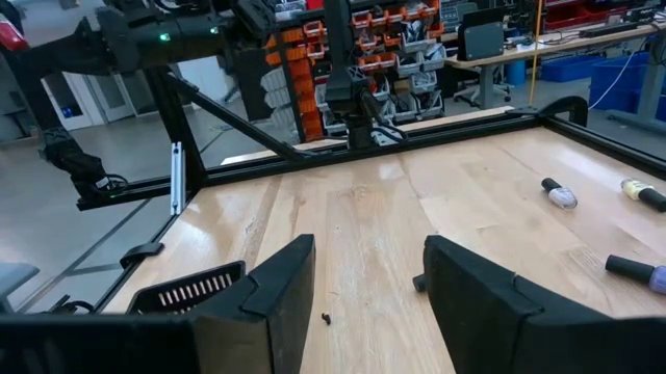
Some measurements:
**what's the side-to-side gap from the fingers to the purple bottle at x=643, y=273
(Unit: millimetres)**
Probably 258mm to the right.

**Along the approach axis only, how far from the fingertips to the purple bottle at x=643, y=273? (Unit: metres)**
Around 0.151m to go.

